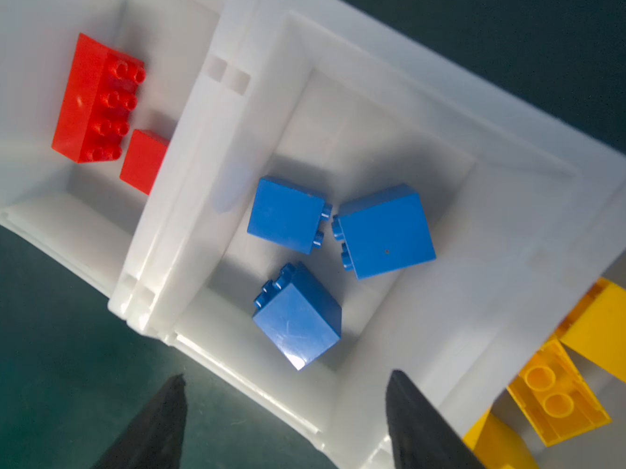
Q: distance between the blue brick at (291,210) and the yellow brick at (622,333) (inches)? Answer in JSON.
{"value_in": 6.2}
I need the width of the blue brick at (291,210). Use inches. Answer in JSON.
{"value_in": 1.5}
Could you estimate how far the red neighbour at (106,76) is from the camera (inches)? Answer in JSON.
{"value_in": 6.9}
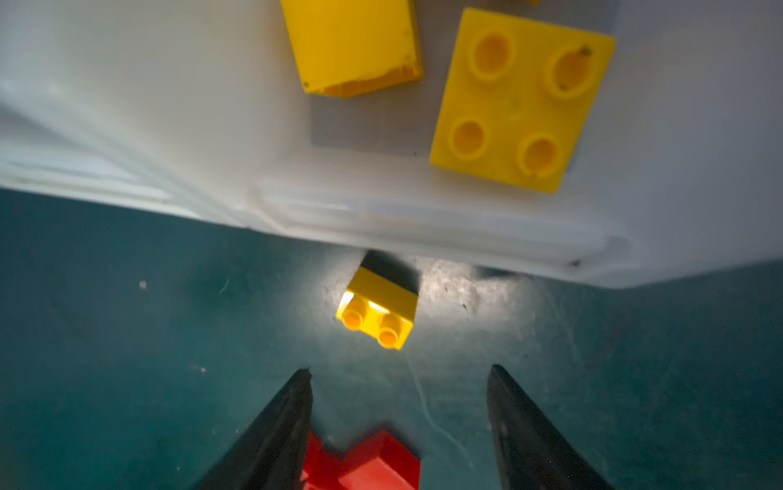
Q: distance between the red lego at (379,465) and the yellow brick at (526,74) (inches)? Answer in JSON.
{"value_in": 7.2}
I need the width of the yellow brick at (526,74). Use inches. Answer in JSON.
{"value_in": 1.3}
Could you estimate how far the red lego at (379,465) is from the camera (inches)? Answer in JSON.
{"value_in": 6.1}
